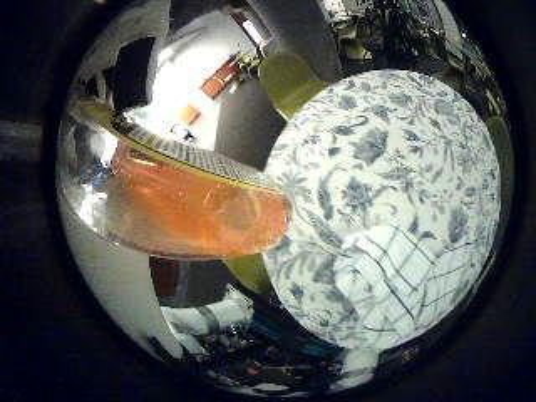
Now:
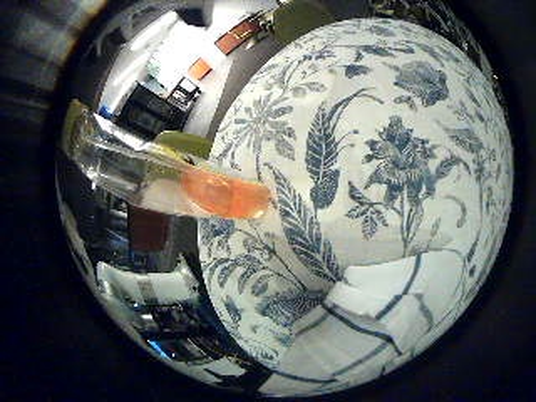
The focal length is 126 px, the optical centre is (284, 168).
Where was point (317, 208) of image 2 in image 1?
[327, 221]
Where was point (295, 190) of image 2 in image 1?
[317, 216]
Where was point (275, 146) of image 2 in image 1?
[303, 199]
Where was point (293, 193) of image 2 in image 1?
[317, 217]
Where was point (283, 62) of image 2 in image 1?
[291, 143]
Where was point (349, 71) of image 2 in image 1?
[330, 152]
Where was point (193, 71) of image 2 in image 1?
[181, 115]
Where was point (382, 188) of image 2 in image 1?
[350, 208]
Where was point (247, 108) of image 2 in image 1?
[277, 176]
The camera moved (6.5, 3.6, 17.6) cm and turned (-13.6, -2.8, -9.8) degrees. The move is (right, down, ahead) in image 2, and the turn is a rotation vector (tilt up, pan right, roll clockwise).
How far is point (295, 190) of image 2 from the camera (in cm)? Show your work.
Same point in image 1: (317, 216)
Lens distortion: small
Corrected for the turn = (317, 216) rotated by (13.6, 2.8, 9.8) degrees = (316, 190)
Parallax in x = 316 - 295 = 21 px
Pixels from centre = 316 - 284 = 32 px
Depth = (focal length × move right - pixels from centre × move ahead) / parallax = (126 × 6.5 - 32 × 17.6) / 21 = (819 - 563.2) / 21 = 255.8 / 21 = 12.2 cm
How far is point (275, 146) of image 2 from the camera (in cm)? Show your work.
Same point in image 1: (303, 199)
Lens distortion: small
Corrected for the turn = (303, 199) rotated by (13.6, 2.8, 9.8) degrees = (306, 172)
Parallax in x = 306 - 275 = 31 px
Pixels from centre = 306 - 284 = 22 px
Depth = (focal length × move right - pixels from centre × move ahead) / parallax = (126 × 6.5 - 22 × 17.6) / 31 = (819 - 387.2) / 31 = 431.8 / 31 = 13.9 cm
